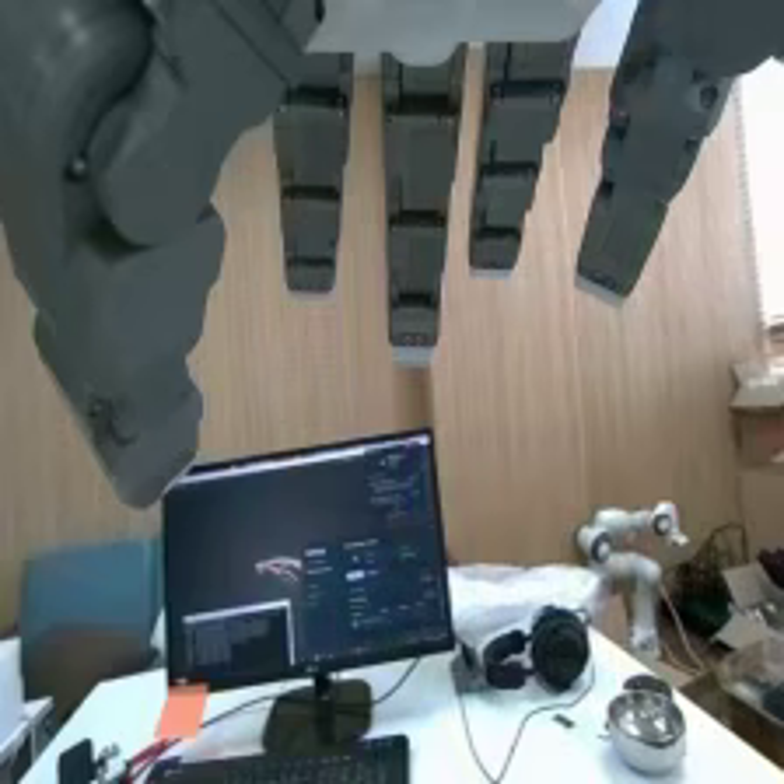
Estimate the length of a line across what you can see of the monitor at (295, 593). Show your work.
Actual size ~ 54.3 cm
Opposite edges: (166, 607), (444, 579)
Apparent size = sqrt((444 - 166)**2 + (607 - 579)**2) = 279 px
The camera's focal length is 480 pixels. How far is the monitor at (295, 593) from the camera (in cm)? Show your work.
Depth = focal length * actual size / apparent size = 480 * 54.3 / 279 = 93.4 cm
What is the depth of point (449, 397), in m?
2.57
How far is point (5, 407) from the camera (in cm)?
243.8
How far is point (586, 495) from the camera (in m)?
2.72
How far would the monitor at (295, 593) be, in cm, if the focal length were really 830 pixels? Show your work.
Depth = focal length * actual size / apparent size = 830 * 54.3 / 279 = 161.5 cm
